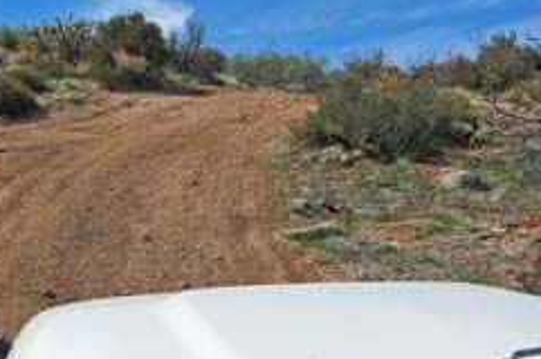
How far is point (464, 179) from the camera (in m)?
8.23
